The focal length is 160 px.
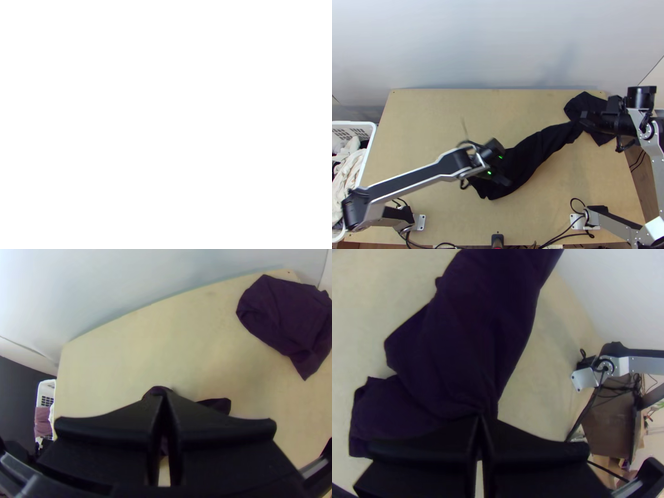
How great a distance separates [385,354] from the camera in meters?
0.201

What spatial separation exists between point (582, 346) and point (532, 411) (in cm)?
28.7

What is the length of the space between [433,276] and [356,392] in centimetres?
26.0

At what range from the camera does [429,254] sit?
0.264 m

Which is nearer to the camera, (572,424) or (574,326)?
(572,424)

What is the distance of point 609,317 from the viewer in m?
0.497

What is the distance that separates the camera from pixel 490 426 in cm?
7.2

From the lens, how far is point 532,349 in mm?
335

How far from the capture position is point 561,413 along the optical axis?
0.347 metres

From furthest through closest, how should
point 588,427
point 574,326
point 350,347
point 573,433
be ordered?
point 588,427 > point 574,326 > point 573,433 > point 350,347

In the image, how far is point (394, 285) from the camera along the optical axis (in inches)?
8.69

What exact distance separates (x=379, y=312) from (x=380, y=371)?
107mm

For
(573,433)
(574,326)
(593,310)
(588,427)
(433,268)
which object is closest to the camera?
(433,268)

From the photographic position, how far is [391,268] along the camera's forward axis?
22.1 centimetres

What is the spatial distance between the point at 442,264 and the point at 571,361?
39.6 centimetres

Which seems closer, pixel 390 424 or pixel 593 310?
pixel 390 424

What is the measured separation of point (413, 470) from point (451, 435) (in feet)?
0.081

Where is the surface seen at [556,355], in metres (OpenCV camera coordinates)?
(0.142, -0.044, 0.370)

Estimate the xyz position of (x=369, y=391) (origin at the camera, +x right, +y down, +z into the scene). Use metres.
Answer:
(-0.187, 0.026, 0.177)

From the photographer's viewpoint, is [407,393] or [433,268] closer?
[407,393]

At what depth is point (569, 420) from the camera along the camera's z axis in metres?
0.357

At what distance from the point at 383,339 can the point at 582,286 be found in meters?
0.660

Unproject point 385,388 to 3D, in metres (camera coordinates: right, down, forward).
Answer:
(-0.163, 0.022, 0.189)
